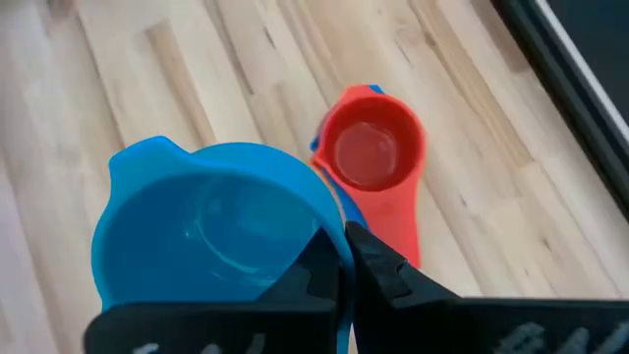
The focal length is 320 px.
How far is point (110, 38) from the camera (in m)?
0.348
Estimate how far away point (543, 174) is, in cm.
27.4
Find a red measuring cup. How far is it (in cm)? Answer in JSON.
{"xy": [371, 142], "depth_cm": 27.4}
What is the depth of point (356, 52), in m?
0.309
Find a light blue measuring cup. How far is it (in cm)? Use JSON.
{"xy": [217, 211], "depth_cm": 12.4}
